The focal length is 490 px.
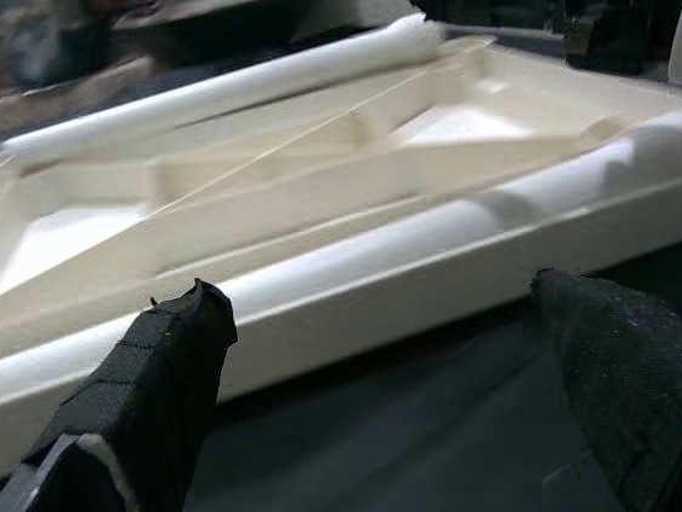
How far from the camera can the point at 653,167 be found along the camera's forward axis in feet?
0.681

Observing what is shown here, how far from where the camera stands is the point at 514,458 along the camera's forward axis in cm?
15.6

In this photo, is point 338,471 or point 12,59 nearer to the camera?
point 338,471

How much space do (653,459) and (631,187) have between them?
6.66 inches

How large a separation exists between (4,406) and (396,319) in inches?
5.81

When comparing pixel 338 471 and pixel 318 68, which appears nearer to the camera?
pixel 338 471

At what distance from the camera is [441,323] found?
0.206 meters

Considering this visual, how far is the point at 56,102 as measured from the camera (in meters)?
0.944

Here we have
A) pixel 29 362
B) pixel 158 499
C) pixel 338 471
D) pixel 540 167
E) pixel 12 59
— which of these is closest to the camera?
pixel 158 499

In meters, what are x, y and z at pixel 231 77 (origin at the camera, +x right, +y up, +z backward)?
(-0.095, 0.153, -0.424)

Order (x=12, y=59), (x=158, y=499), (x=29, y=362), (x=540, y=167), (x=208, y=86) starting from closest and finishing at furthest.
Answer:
(x=158, y=499) → (x=29, y=362) → (x=540, y=167) → (x=208, y=86) → (x=12, y=59)

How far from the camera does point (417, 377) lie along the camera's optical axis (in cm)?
19.0

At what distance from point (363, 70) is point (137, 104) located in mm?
197

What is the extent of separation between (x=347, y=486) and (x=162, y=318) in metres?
0.110

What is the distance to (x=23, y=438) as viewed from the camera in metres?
0.185

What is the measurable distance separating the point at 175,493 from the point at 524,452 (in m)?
0.120

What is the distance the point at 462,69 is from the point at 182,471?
42.2cm

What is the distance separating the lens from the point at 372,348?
0.204m

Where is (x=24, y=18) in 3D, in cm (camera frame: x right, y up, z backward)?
(-56.3, 42.3, -88.6)

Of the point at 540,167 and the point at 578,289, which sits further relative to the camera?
the point at 540,167

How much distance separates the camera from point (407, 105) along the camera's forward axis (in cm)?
40.7

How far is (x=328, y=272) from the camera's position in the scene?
19.6 cm

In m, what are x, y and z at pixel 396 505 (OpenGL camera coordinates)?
(0.017, -0.078, -0.153)
